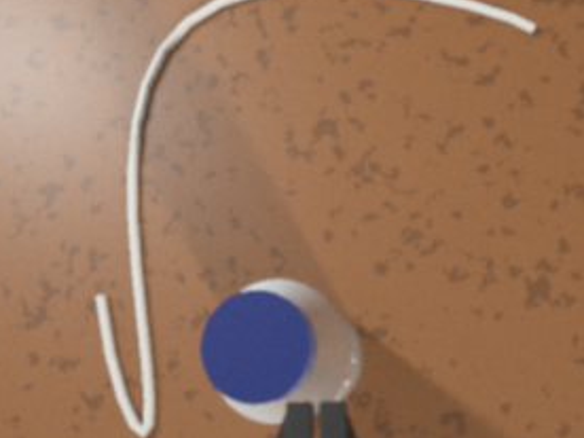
Q: distance between the bottle @ (280, 350) and the spot at (77, 343)?
Answer: 6 in
What's the camera depth reading for the bottle @ (280, 350)?
Answer: 7 in
Could you estimate how far the spot at (485, 94) is from the camera?
Answer: 11 in
Depth estimate for the spot at (166, 41), please.
Answer: 12 in
So how far away from us is the spot at (576, 204) in this picture?
Answer: 11 in
Estimate the true distance between the spot at (168, 163) and the spot at (166, 41).
Answer: 2 in
